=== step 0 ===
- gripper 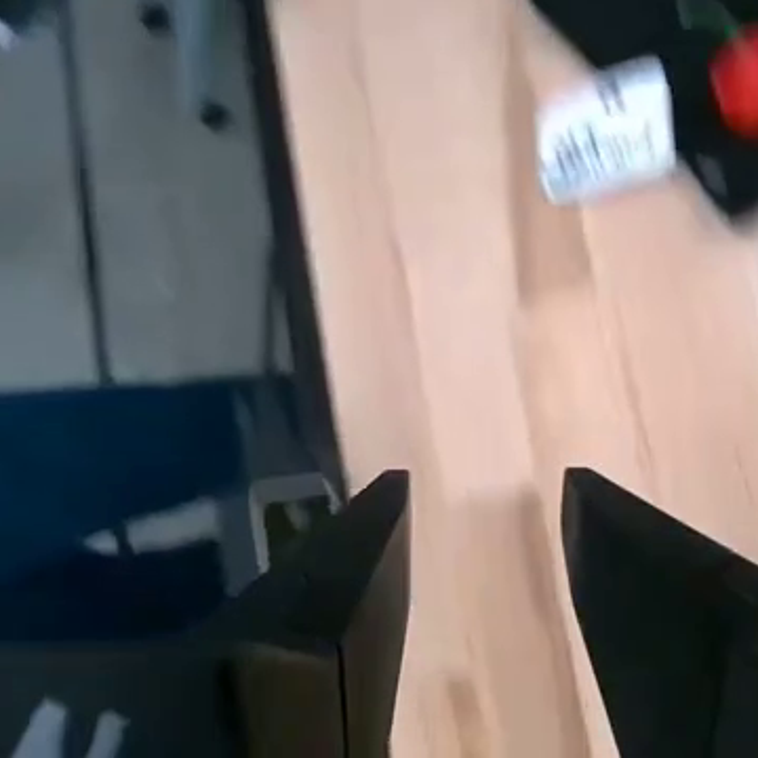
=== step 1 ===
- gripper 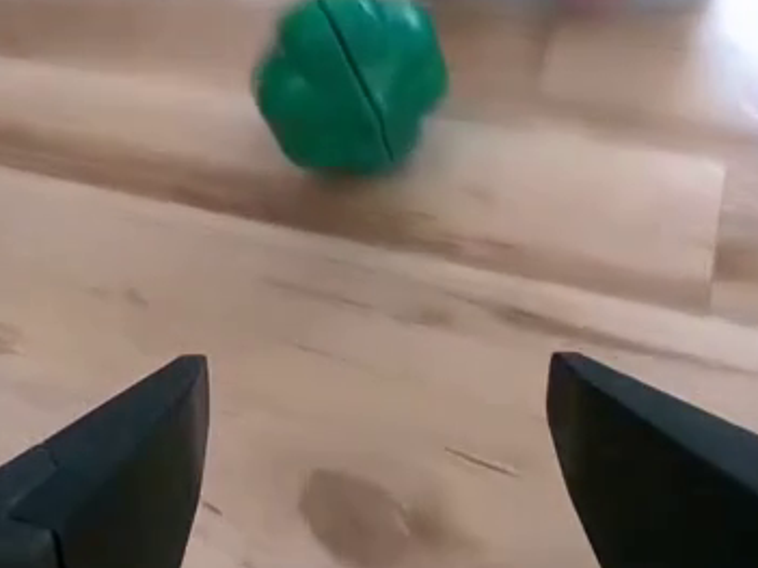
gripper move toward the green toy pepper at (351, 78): 0.1 inches to the left, then 1.5 inches up, then 2.9 inches forward.
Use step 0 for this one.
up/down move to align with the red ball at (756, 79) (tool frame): 2.7 inches up.
